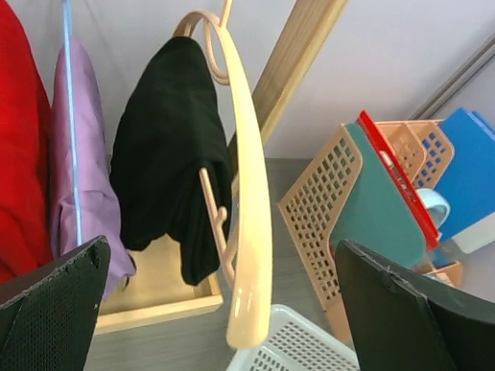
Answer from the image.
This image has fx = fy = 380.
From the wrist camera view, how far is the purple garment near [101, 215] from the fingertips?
about 0.222 m
